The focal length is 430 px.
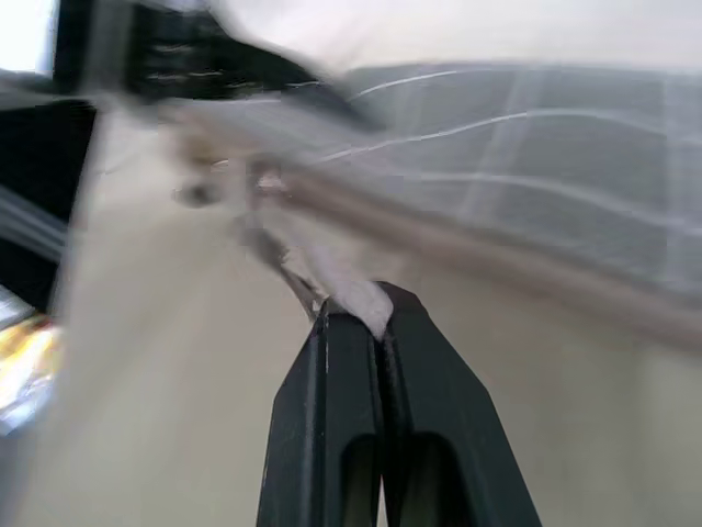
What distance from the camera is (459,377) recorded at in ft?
0.209

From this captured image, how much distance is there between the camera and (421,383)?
0.201ft

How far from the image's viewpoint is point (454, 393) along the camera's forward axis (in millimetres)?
61

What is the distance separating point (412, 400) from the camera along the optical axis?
5.9cm

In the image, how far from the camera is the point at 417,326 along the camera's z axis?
0.233 ft

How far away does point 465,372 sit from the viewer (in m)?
0.065

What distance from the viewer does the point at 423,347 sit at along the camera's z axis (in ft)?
0.220

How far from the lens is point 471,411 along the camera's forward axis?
0.197 feet

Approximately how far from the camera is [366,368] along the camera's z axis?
0.063 meters
